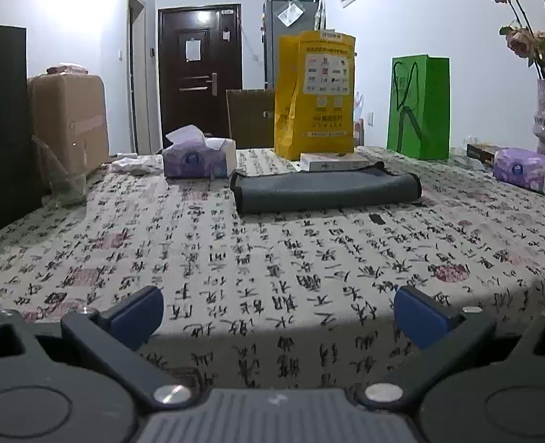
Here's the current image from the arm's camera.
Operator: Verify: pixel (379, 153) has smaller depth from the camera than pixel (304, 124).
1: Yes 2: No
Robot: 2
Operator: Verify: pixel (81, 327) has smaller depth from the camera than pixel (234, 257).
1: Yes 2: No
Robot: 1
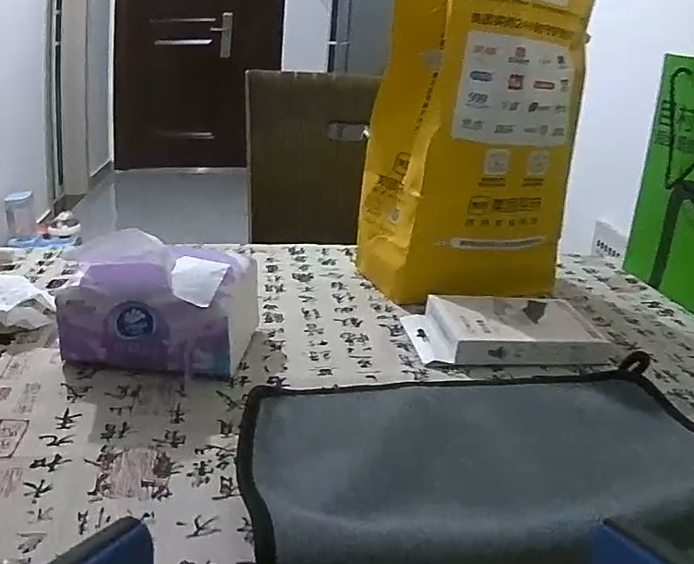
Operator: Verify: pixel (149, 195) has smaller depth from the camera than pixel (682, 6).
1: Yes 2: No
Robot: 2
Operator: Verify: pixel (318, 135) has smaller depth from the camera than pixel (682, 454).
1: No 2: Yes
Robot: 1
